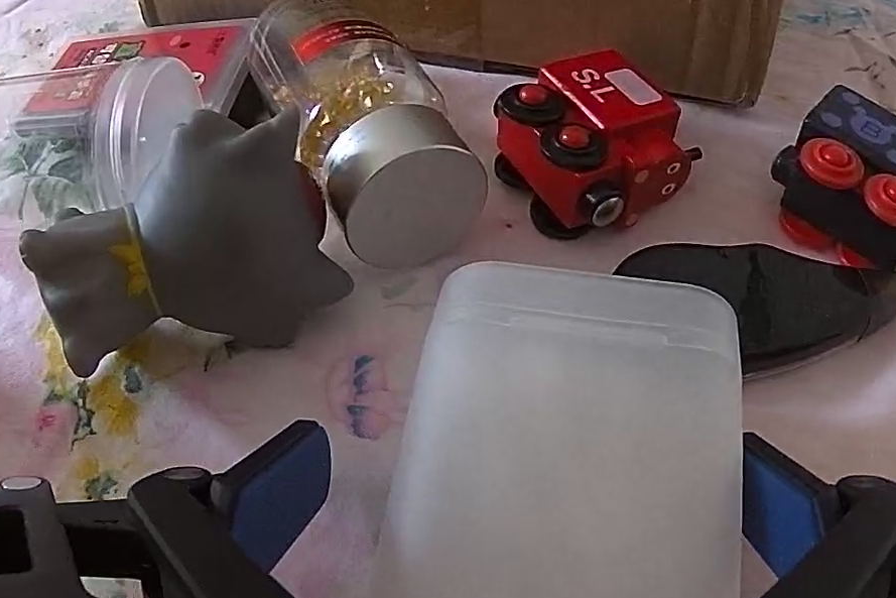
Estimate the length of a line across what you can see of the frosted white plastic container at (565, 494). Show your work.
Real size ≈ 6.0 cm
Edges: (399, 460), (740, 466)
Size in pixels = √((740 - 399)² + (466 - 460)²) = 341 px
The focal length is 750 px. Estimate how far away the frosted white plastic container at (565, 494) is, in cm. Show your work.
Distance = focal length × real size / size in pixels = 750 × 6.0 / 341 = 13.2 cm
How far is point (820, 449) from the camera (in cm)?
16.8
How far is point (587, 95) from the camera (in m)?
0.21
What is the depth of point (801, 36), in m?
0.29
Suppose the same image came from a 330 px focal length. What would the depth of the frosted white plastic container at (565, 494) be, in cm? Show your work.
Distance = focal length × real size / size in pixels = 330 × 6.0 / 341 = 5.8 cm
